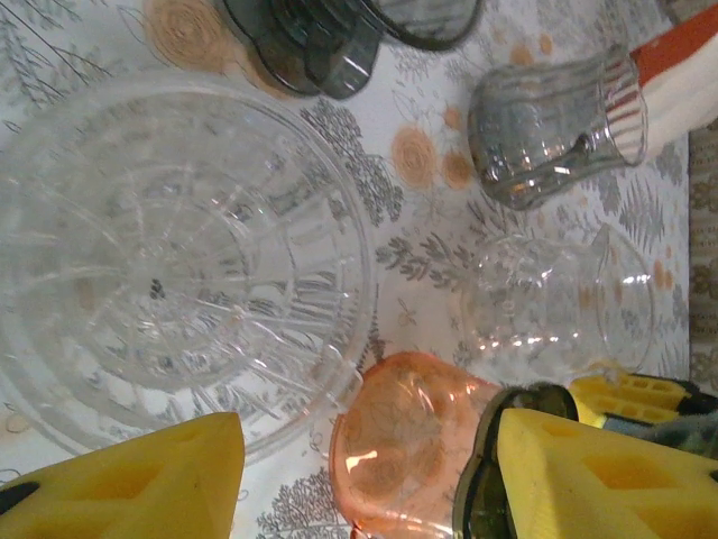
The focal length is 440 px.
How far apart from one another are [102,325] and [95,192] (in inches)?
2.00

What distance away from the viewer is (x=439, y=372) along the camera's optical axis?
288mm

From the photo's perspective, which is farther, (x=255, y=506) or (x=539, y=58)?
(x=539, y=58)

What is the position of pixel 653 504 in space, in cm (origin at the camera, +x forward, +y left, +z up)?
(5.7, -3.8, -3.1)

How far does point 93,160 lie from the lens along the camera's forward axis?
164 mm

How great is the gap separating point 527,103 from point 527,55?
0.137 meters

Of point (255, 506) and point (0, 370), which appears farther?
point (255, 506)

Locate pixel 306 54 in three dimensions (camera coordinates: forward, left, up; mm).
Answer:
(224, 29, 111)

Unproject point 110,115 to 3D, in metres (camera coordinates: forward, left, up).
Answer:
(0.166, 0.097, 0.059)

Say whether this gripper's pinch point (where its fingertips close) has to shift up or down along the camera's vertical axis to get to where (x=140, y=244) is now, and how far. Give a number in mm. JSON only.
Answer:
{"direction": "up", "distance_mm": 45}

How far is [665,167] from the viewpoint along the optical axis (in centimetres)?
61.6

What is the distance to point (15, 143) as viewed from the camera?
0.152 m

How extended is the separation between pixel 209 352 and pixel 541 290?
29.3 centimetres

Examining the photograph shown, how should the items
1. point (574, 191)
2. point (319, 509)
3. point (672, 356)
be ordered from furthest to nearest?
1. point (672, 356)
2. point (574, 191)
3. point (319, 509)

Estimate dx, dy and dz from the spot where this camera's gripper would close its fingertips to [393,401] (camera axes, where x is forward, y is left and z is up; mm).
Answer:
(171, -17, -45)

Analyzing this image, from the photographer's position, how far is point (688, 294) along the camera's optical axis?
656 mm

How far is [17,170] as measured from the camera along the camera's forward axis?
5.85 inches

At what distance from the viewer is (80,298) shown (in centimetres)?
16.2

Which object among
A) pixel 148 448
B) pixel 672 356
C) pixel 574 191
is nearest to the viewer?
pixel 148 448

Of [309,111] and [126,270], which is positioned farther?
[309,111]

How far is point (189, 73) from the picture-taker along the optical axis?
0.626 ft

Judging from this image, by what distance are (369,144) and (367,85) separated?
36 mm

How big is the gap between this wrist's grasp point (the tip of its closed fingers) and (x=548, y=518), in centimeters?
3.7

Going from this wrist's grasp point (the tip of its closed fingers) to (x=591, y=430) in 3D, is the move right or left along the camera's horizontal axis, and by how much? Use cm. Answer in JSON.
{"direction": "right", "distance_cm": 3.9}

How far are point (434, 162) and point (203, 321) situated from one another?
187 millimetres

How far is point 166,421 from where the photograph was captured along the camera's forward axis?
0.595 ft

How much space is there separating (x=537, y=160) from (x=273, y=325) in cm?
19.7
